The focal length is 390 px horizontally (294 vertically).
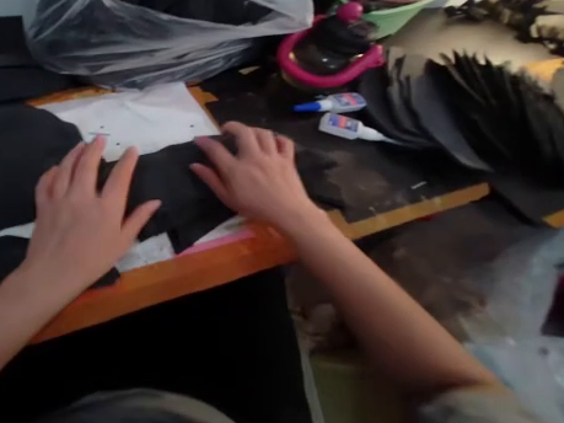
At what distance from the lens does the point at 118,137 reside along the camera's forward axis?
44.1 centimetres

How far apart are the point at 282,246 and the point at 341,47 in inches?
13.78

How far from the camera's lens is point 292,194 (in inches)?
15.79

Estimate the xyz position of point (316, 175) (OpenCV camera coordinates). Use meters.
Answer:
(0.041, -0.061, 0.506)

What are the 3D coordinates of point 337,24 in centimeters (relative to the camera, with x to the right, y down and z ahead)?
(8.2, -32.9, 48.7)

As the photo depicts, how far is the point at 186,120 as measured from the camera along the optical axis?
0.491 metres

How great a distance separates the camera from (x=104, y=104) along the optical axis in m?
0.458

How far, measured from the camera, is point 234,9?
1.443 feet

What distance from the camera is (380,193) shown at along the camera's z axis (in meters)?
0.539

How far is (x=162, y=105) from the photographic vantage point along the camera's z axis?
0.488 metres

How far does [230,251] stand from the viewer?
0.436m

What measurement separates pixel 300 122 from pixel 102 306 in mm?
391

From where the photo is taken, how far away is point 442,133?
573mm

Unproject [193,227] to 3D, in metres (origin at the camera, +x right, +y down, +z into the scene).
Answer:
(-0.094, 0.022, 0.422)
